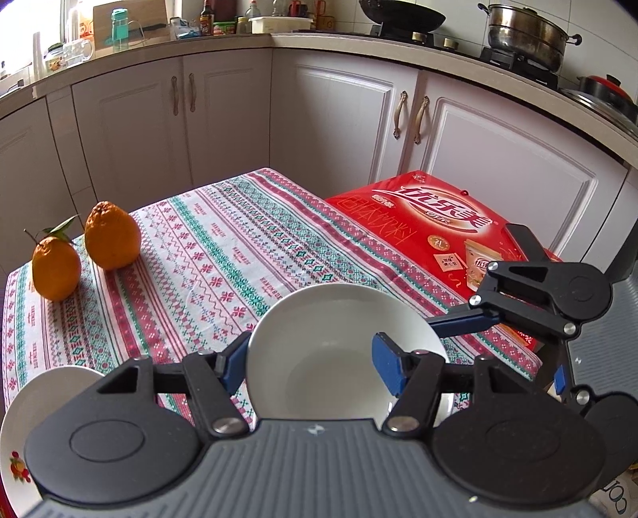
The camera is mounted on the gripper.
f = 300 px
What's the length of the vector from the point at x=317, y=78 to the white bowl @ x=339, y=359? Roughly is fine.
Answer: 99 cm
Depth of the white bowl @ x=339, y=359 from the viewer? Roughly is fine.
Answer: 17 cm
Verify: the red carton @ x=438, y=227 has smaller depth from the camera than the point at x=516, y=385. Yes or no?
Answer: No
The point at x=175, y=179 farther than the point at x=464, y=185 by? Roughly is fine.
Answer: 29 cm
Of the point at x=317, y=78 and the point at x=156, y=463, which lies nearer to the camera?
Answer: The point at x=156, y=463
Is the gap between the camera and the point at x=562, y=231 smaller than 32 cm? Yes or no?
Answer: No
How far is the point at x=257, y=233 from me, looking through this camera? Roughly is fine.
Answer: 42 cm
